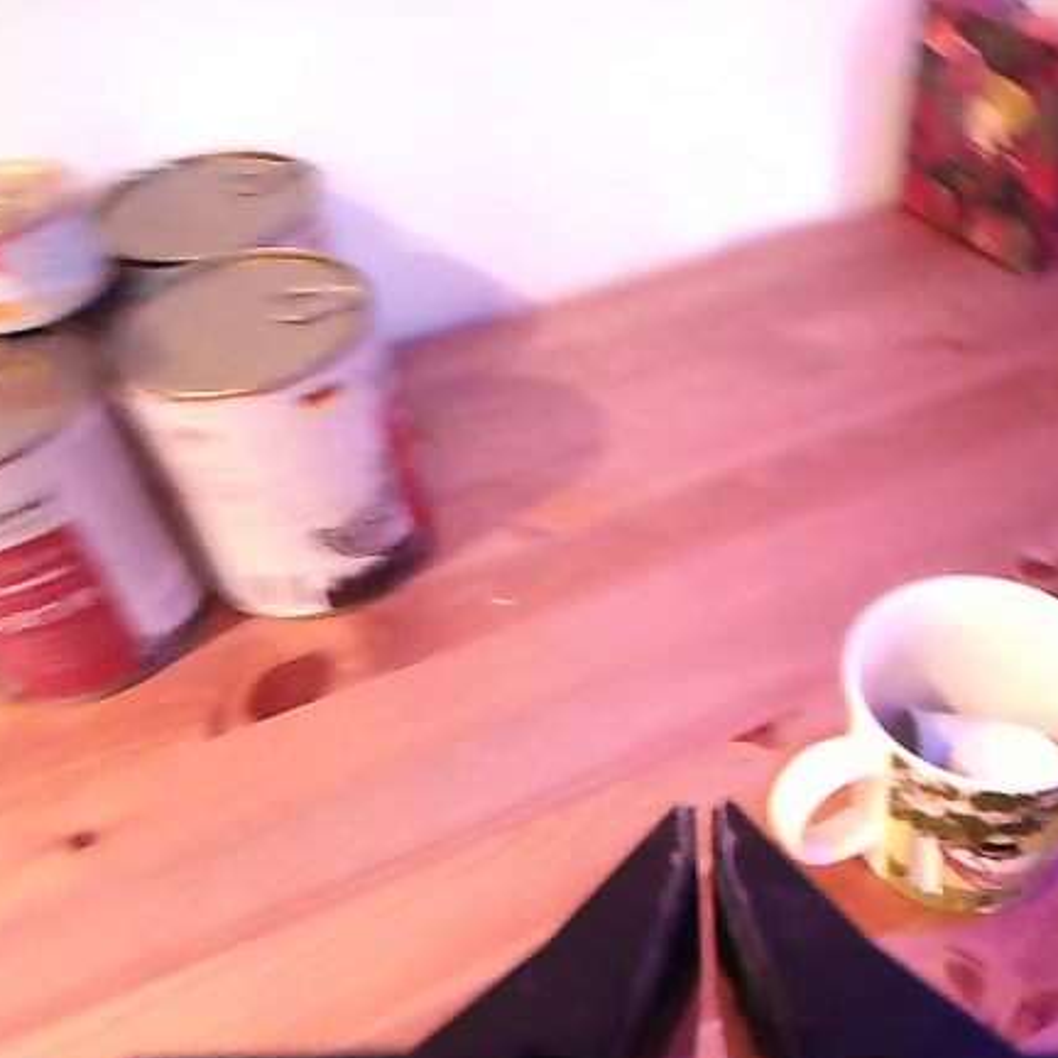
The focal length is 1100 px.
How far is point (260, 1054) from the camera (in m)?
0.338
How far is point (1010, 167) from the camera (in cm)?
61.8
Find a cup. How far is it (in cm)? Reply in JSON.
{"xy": [988, 647], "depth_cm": 36.5}
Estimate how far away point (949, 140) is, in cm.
64.9
